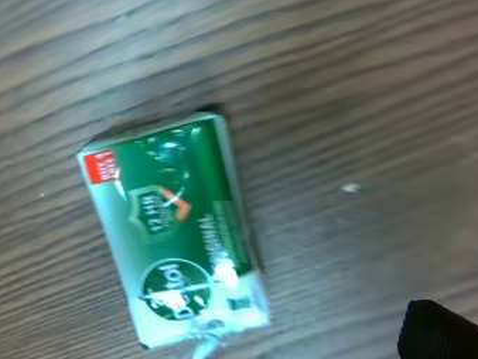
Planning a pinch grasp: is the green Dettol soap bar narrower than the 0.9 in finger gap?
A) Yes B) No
B)
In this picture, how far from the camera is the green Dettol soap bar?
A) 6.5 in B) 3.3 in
A)
